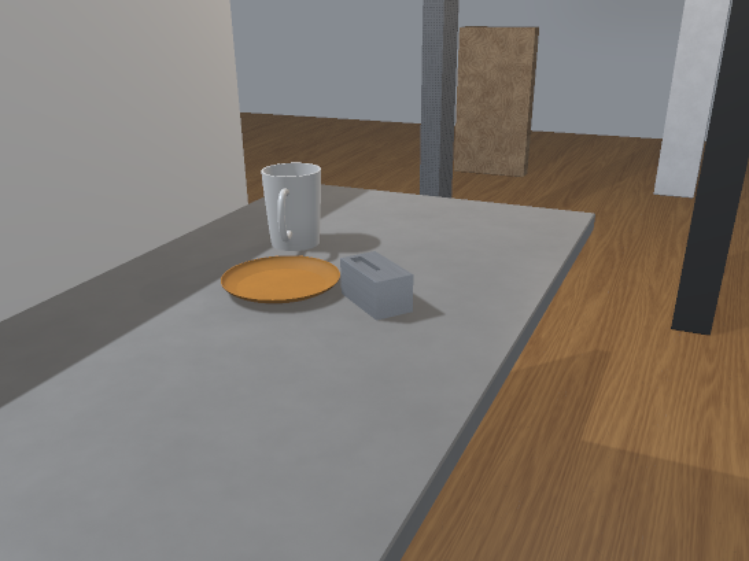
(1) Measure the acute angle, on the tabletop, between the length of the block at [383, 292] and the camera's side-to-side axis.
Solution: 61 degrees
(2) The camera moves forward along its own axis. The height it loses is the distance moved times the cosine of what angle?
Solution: 68 degrees
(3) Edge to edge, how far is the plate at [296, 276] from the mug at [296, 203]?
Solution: 3.0 cm
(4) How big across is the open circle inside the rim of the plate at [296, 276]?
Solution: 14.9 cm
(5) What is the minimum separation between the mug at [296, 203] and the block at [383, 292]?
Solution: 13.9 cm
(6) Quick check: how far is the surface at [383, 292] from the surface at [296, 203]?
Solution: 26.3 cm
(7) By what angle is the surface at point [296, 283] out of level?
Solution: 0 degrees
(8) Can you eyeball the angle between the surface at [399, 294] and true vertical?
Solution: 0 degrees
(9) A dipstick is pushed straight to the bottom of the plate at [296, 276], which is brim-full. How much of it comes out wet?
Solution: 1.2 cm
